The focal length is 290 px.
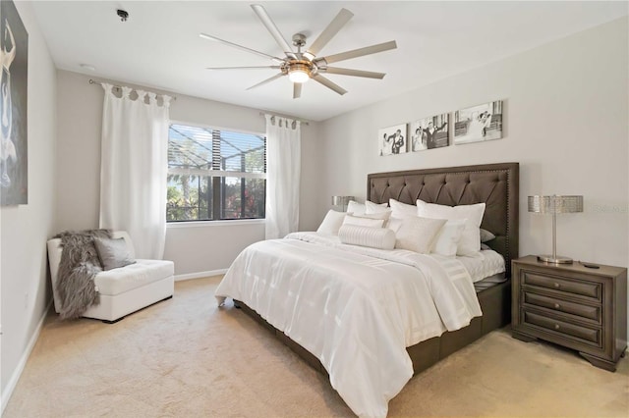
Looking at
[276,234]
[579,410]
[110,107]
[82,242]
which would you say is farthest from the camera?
[276,234]

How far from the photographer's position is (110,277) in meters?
2.78

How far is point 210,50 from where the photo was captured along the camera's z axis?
9.44 ft

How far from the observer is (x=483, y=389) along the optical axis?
1837mm

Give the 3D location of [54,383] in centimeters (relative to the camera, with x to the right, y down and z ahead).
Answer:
(-165, 110, 186)

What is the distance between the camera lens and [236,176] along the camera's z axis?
4.71m

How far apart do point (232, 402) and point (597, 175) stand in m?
3.24

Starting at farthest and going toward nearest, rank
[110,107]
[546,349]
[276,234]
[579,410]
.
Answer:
[276,234] → [110,107] → [546,349] → [579,410]

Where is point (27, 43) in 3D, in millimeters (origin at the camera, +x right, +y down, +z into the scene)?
(-2023, -1166, 2068)

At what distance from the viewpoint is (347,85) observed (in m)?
3.77

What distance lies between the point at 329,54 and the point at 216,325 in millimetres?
2853

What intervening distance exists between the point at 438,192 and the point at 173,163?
141 inches

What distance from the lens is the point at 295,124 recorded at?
5.19 m

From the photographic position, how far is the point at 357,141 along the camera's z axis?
4766 millimetres

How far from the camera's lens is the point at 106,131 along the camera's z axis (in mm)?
3598

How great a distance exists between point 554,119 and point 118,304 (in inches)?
173

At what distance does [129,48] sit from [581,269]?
4375mm

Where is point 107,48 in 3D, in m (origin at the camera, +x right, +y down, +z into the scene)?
(-2.03, -1.57, 2.88)

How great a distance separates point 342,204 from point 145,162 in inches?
112

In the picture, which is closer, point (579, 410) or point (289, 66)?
point (579, 410)

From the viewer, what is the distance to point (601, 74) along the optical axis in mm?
2420

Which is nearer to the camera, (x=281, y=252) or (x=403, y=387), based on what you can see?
(x=403, y=387)

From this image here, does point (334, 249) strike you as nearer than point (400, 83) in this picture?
Yes
